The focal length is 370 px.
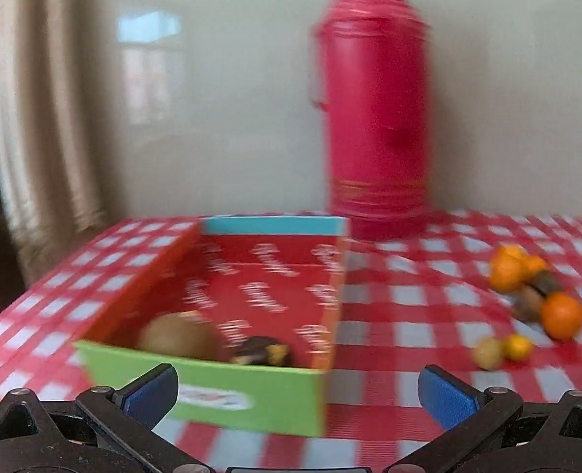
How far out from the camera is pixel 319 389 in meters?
0.175

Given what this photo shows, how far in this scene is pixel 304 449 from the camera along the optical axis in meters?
0.186

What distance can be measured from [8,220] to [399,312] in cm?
70.2

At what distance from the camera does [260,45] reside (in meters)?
0.536

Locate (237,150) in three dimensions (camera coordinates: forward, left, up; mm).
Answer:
(606, 90, 146)

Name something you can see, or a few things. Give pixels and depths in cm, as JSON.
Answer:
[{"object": "brown kiwi", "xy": [179, 335], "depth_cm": 23.4}, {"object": "tall red thermos", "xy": [377, 102], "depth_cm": 39.3}, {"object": "colourful open box", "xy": [221, 396], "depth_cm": 19.0}, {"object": "dark fruit", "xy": [262, 351], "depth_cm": 22.5}]

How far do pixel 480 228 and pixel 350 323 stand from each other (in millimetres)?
293

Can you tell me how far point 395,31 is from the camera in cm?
35.4

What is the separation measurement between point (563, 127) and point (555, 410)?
606mm

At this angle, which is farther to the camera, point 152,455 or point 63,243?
point 63,243

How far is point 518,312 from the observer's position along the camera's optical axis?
0.884 ft

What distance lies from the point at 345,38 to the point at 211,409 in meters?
0.397

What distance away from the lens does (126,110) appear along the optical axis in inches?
24.18

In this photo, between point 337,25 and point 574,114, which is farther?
point 574,114

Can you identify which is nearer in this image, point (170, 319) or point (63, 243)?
point (170, 319)

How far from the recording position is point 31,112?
0.513 m

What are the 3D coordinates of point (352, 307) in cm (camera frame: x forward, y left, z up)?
(32.4, -5.6, -6.4)

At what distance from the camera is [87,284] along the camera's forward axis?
407 mm
